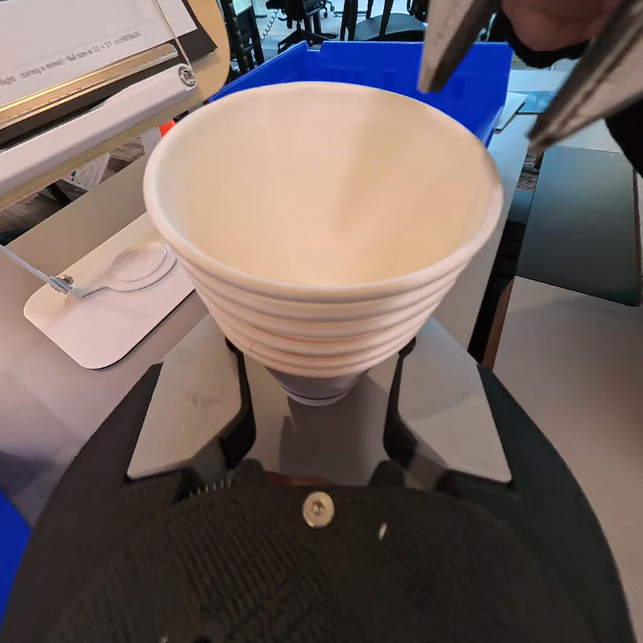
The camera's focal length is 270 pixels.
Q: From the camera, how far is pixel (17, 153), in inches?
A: 5.8 in or so.
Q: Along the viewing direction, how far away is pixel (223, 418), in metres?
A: Maybe 0.070 m.
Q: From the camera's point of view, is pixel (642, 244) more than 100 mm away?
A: Yes
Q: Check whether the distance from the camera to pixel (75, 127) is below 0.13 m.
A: No
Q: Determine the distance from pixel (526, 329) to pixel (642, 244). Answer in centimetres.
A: Roughly 16.2 cm in a straight line.
